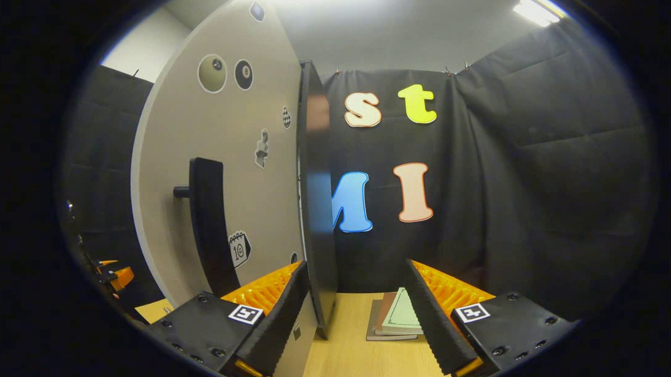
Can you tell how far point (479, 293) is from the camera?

7.4 cm

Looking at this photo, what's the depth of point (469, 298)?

7.3 cm

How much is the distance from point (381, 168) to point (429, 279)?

79.6 cm

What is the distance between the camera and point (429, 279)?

10.7 cm

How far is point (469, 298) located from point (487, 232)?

75.4 cm

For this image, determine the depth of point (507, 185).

52.2 cm

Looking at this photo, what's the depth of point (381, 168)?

86.9 cm

